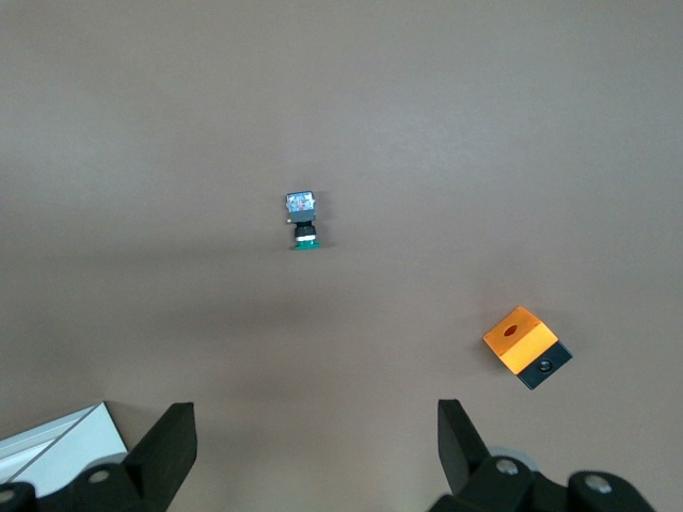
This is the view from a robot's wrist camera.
the orange block at [523, 346] left/right of gripper:
right
the orange block at [523, 346] along-axis distance ahead of gripper (cm):
35.5
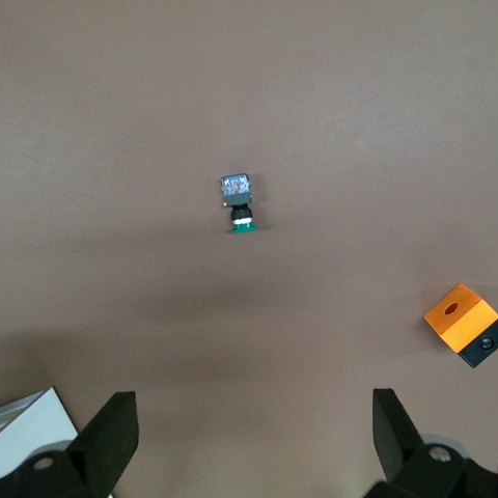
the green-capped button at [241, 203] left/right of gripper:
left
the green-capped button at [241, 203] along-axis distance ahead of gripper (cm):
38.9
